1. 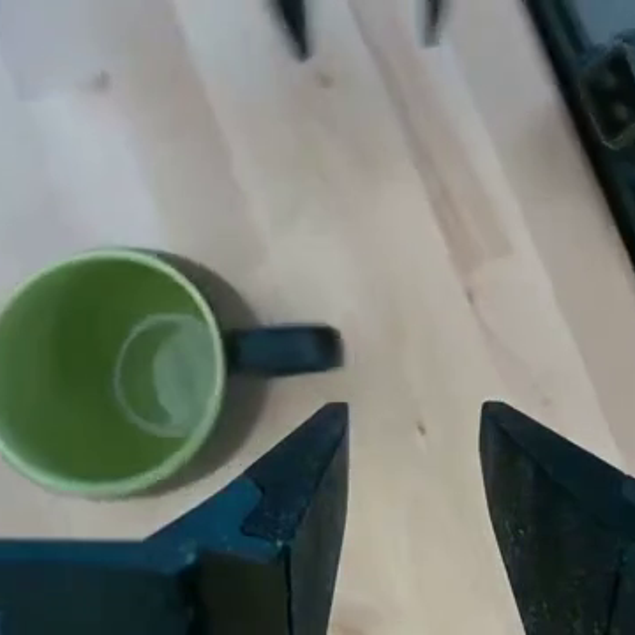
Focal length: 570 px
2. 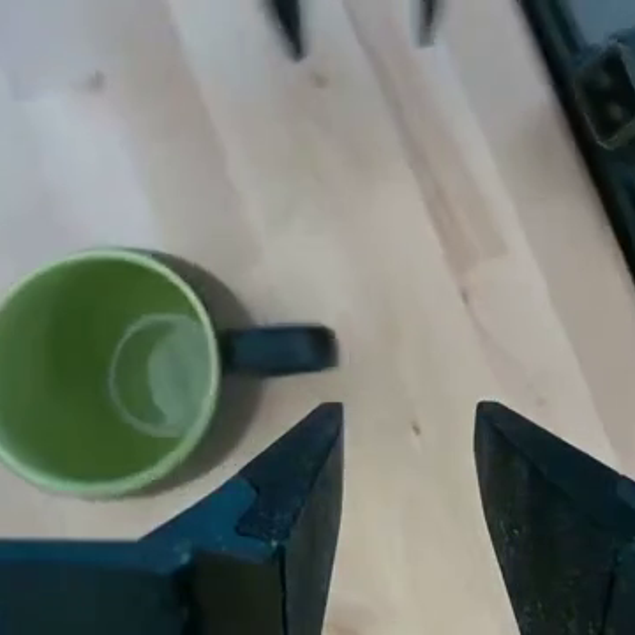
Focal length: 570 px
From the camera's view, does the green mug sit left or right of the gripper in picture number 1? left
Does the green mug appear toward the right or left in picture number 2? left
